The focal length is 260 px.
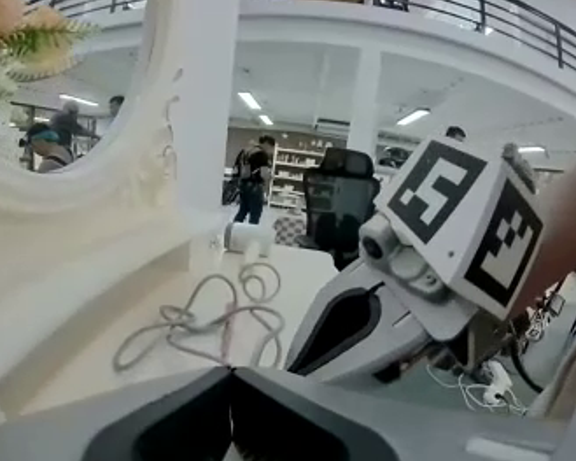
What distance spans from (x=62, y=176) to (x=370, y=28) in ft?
11.109

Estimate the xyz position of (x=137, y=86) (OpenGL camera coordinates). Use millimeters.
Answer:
(-280, 286, -422)

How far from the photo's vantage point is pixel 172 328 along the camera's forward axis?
0.311 m

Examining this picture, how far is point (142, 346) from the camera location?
0.888ft

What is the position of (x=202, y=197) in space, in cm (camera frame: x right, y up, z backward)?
(-29.0, 11.6, -86.5)

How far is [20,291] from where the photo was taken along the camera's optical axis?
173 millimetres

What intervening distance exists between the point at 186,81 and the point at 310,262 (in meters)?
0.550

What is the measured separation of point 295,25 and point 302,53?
1.418 ft

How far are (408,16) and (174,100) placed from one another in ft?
10.861

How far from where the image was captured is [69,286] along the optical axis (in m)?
0.206

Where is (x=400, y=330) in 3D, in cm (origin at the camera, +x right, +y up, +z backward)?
(7.0, -6.0, -15.5)

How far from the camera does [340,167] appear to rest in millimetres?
1694

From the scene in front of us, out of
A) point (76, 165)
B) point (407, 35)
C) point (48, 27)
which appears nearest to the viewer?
point (48, 27)

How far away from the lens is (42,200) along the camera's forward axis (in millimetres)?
227

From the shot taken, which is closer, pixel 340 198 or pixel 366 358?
pixel 366 358

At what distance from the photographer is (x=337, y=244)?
5.837 ft

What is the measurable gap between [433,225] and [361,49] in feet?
10.691

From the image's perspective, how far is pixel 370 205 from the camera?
177.9 centimetres

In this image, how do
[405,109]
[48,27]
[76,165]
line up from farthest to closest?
1. [405,109]
2. [76,165]
3. [48,27]

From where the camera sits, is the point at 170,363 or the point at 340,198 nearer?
the point at 170,363

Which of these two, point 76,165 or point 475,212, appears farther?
point 76,165

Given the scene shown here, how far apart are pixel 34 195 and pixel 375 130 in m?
3.050

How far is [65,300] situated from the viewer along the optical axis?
0.183m
